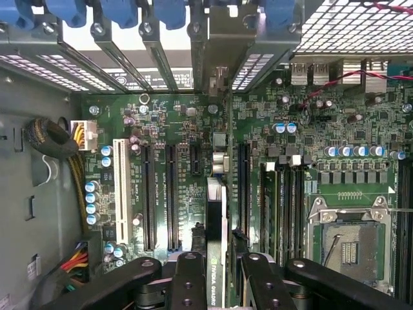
Between the green motherboard @ (323,117) and the point at (261,264), the one lying at greater depth is the green motherboard @ (323,117).
Between the empty processor socket @ (349,243) and the point at (223,247), the one lying at greater depth is the empty processor socket @ (349,243).
Between the point at (264,166) and the graphics card @ (216,238), the one lying at greater depth is the point at (264,166).
Between the point at (267,30) and the point at (53,74), the one lying at greater depth is the point at (53,74).
Between the point at (74,202) and the point at (33,165), the one lying at greater depth is the point at (74,202).
Taking depth into account, the empty processor socket @ (349,243) and the graphics card @ (216,238) are 0.152 metres apart.
The point at (264,166) and the green motherboard @ (323,117) sit about 0.063 metres from each other.
As the crow flies, the point at (261,264) to the point at (33,165) is 0.151 metres.
